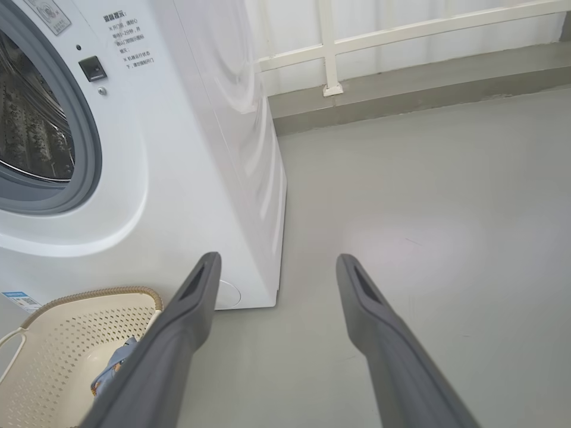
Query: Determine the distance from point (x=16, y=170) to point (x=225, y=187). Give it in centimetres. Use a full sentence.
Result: The direct distance between point (x=16, y=170) and point (x=225, y=187) works out to 38.5 centimetres.
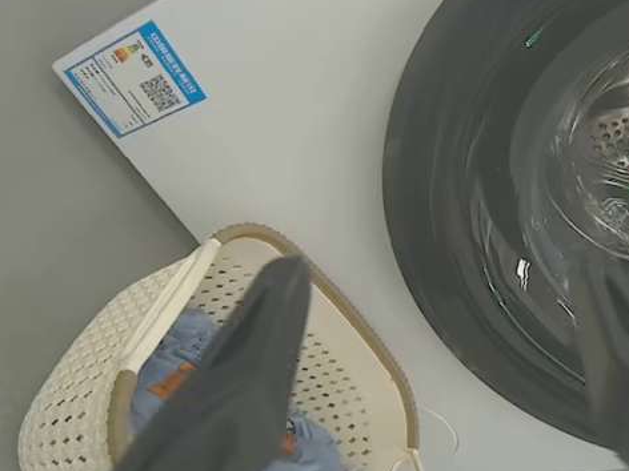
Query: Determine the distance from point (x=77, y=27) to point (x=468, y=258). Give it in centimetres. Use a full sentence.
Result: The direct distance between point (x=77, y=27) and point (x=468, y=258) works out to 39.3 centimetres.
